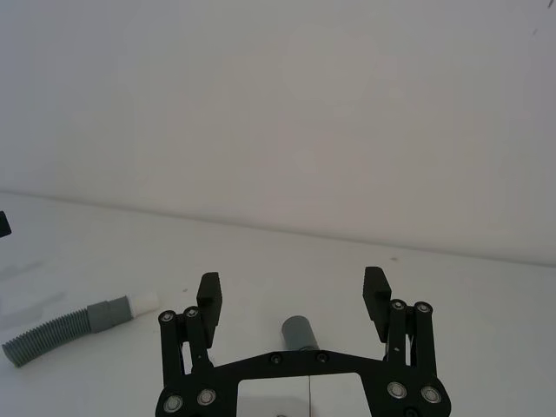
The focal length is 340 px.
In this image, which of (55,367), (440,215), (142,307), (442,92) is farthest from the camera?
(440,215)

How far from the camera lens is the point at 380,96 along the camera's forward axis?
1.339 ft

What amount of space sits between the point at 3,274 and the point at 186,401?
0.417 m

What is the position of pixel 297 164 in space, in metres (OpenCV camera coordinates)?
(0.025, -0.061, 0.472)

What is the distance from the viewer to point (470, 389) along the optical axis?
0.286 m

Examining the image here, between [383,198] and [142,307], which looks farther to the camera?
[383,198]

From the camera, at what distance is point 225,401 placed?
0.103m

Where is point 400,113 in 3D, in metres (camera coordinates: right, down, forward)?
(0.147, -0.116, 0.413)

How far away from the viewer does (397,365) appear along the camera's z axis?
0.360 ft

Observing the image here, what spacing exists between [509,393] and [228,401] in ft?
0.963

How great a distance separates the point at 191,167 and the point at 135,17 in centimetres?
20.2

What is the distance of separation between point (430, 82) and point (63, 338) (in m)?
0.462

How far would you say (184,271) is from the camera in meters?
0.415

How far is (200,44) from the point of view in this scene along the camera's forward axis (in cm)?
41.8

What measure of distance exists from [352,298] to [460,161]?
22.2 cm

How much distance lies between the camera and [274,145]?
18.30 inches

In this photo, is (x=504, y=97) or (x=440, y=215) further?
(x=440, y=215)

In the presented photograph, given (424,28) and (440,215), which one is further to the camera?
(440,215)

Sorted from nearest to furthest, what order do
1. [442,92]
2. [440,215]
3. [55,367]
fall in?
[55,367] → [442,92] → [440,215]

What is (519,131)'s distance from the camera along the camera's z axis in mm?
398

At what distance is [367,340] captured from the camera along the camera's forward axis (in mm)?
333

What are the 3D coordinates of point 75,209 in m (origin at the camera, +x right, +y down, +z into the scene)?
(-0.328, 0.002, 0.544)

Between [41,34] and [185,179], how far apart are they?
0.868 feet
